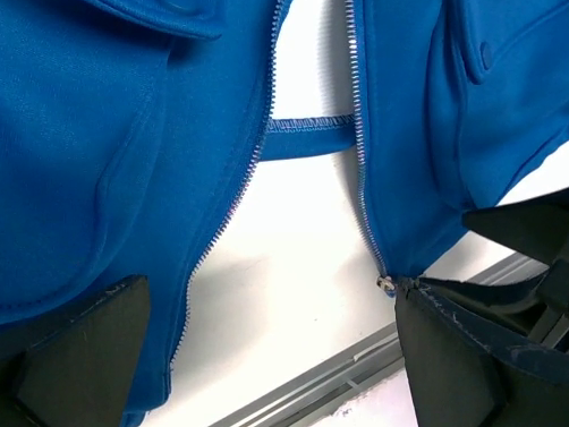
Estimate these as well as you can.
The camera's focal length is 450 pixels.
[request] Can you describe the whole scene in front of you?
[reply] A blue garment with an open zipper is spread out on a white surface, with its two front sides apart. Dark gripper fingers reach in from the lower left and the right, and a grey metal rail runs diagonally along the bottom of the view.
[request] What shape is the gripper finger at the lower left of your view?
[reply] It is a broad, flat wedge with angled edges.
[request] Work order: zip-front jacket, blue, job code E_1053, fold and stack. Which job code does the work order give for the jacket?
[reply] The work order gives the job code E_1053.
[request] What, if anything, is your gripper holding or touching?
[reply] The gripper appears to be touching the bottom corner of a blue garment, near the end of its zipper.
[request] Which object has the greater depth, the spot at (349, 50) or the metal rail located at (272, 408)?
[reply] The metal rail located at (272, 408)
